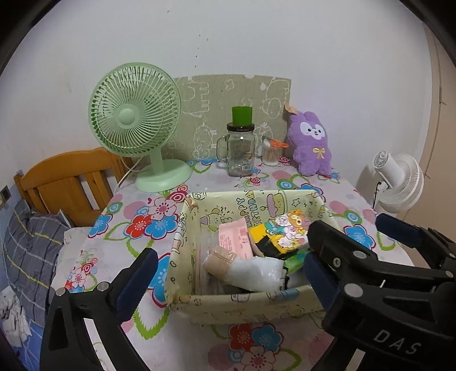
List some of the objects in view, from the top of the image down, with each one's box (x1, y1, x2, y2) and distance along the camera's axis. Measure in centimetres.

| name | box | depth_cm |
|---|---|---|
| green desk fan | [89, 62, 192, 192] | 27.0 |
| purple plush toy | [288, 109, 332, 176] | 46.1 |
| glass mason jar | [216, 123, 255, 177] | 43.9 |
| cotton swab container | [262, 136, 288, 166] | 50.7 |
| yellow storage basket | [165, 190, 340, 324] | 25.5 |
| yellow cartoon packet | [249, 209, 311, 260] | 19.4 |
| pink packet | [219, 217, 253, 259] | 22.3 |
| white plastic wrapped roll | [203, 246, 286, 292] | 15.9 |

